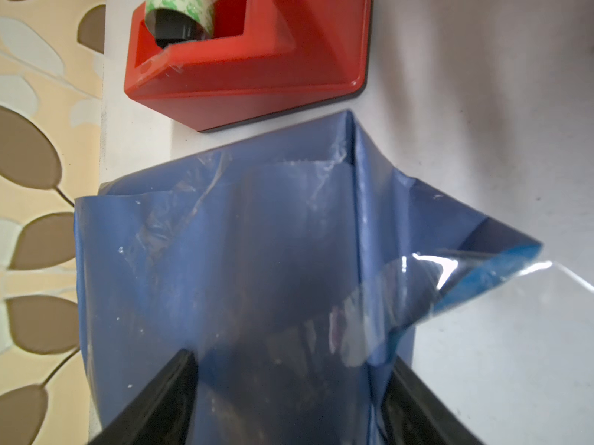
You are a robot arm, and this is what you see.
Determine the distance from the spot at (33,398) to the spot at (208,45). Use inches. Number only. 17.2
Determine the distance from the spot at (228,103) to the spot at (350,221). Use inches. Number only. 5.3
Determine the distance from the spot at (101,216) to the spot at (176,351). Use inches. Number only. 3.3
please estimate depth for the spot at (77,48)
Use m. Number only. 0.381
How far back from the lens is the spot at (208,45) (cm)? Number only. 12.9
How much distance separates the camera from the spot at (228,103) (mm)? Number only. 166
